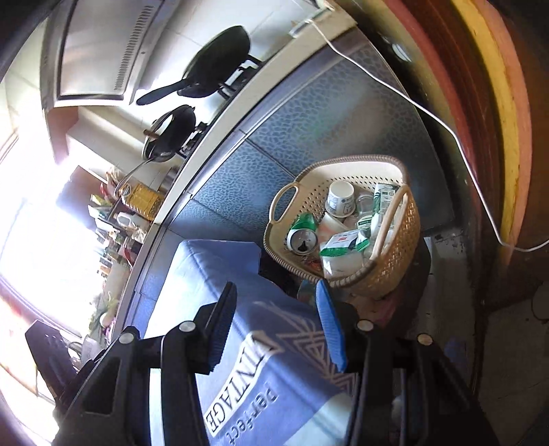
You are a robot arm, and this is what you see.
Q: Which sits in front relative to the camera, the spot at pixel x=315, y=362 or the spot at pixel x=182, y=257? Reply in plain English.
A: The spot at pixel x=315, y=362 is the nearer one.
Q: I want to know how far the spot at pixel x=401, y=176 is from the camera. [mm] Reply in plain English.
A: 278mm from the camera.
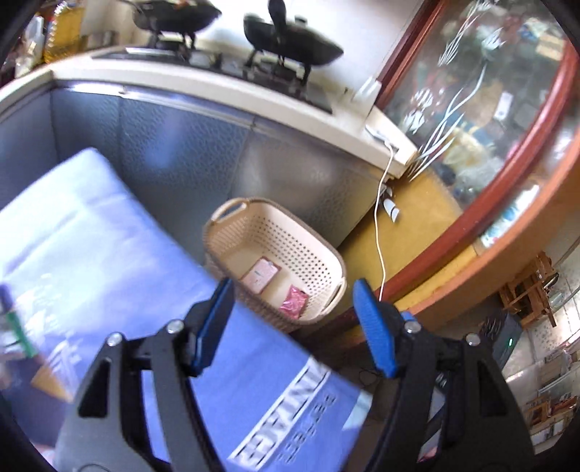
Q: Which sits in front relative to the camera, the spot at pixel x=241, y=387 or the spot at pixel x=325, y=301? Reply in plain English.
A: The spot at pixel x=241, y=387 is the nearer one.
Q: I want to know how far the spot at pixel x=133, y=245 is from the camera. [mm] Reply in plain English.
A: 206mm from the camera.
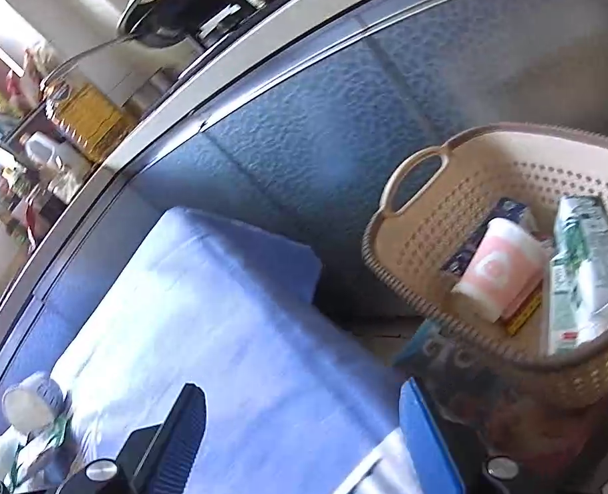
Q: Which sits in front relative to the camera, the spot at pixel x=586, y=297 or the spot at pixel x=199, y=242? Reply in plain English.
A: The spot at pixel x=586, y=297 is the nearer one.
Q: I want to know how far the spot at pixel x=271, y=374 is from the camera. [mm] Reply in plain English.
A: 211mm from the camera.
